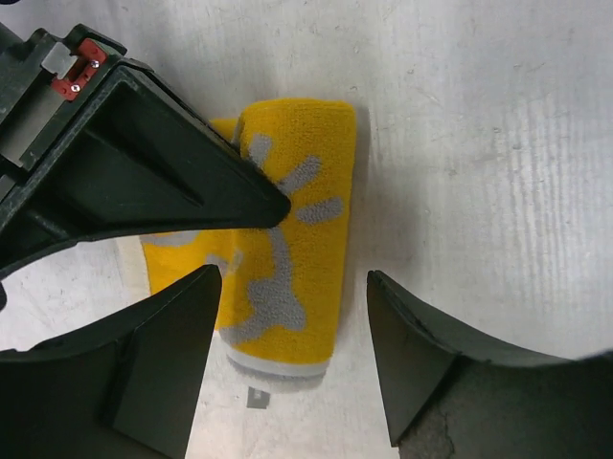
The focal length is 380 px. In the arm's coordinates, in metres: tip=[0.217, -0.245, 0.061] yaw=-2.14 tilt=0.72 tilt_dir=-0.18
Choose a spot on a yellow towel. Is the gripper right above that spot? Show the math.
Yellow towel: pixel (282, 272)
Spot straight below the gripper: (306, 264)
Offset right in the image ~ -0.010 m
Offset up in the image ~ -0.004 m
Image right, in the arm's axes = (cos(yaw), sin(yaw)) = (cos(-2.14), sin(-2.14)) = (-0.539, -0.842)
Image up, in the arm's axes = (-sin(yaw), cos(yaw)) = (0.842, -0.539)
Move = offset right * image right + offset up * image up = -0.010 * (-0.539, -0.842) + (-0.004) * (0.842, -0.539) = (0.002, 0.011) m
Target = tip + move = (0.217, -0.245) + (0.002, 0.011) = (0.219, -0.234) m
Distance to move = sqrt(0.002**2 + 0.011**2) = 0.011 m
Lined up (within 0.02 m)? 0.011 < 0.02, so yes
